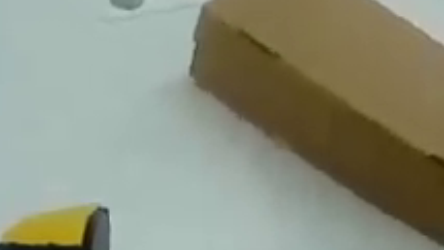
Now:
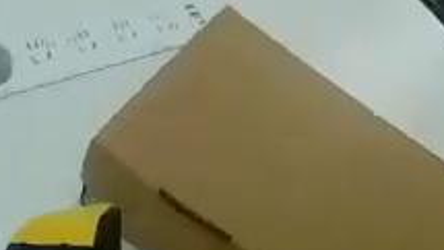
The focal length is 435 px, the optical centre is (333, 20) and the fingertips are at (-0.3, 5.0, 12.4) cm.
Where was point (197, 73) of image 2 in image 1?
out of view
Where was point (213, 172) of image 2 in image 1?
[276, 26]
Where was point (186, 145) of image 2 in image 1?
[260, 12]
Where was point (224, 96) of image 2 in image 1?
out of view
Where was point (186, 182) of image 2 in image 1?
[258, 29]
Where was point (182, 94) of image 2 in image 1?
out of view
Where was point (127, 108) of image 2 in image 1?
out of view
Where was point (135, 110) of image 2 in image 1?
out of view
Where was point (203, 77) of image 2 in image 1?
out of view
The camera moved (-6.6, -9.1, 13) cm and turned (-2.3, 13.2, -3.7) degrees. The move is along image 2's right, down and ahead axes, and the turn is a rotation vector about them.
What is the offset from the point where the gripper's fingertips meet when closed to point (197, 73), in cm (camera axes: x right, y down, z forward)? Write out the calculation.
Same point in image 1: out of view, so can't triangulate
Estimated depth ≈ 24.3 cm
Right of the camera ≈ -7.9 cm
Down from the camera ≈ 3.1 cm
From the fingertips = (right, down, depth) - fingertips = (-7.9, 3.1, 24.3) - (-0.3, 5.0, 12.4) = (-7.6, -1.9, 11.9) cm
Between the fingers? no
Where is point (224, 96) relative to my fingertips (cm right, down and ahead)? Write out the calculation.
Same point in image 1: out of view, so can't triangulate
Estimated depth ≈ 24.4 cm
Right of the camera ≈ -6.4 cm
Down from the camera ≈ 4.4 cm
From the fingertips = (right, down, depth) - fingertips = (-6.4, 4.4, 24.4) - (-0.3, 5.0, 12.4) = (-6.1, -0.6, 12.0) cm
Between the fingers? no
